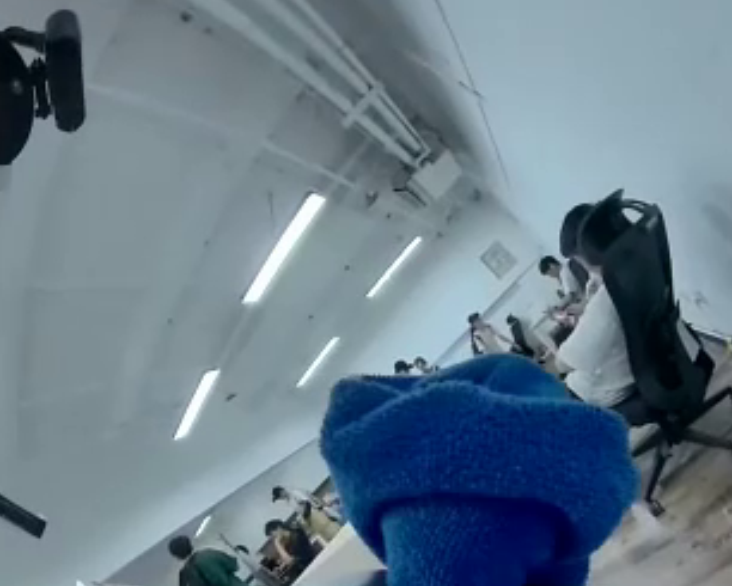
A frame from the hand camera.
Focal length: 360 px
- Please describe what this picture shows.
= The picture shows a tilted view of a bright indoor workspace with several people seated in the background, a black office chair on the right, and a blue fabric item close to the camera.
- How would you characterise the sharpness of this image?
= Somewhat soft and blurry.
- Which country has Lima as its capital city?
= Lima is the capital city of Peru.
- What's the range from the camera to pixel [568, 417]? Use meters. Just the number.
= 0.070
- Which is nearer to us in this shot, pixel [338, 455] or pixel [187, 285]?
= pixel [338, 455]
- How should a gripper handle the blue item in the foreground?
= It should grasp the soft fabric gently by a fold and lift it slowly.
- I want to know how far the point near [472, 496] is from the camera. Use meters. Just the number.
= 0.066
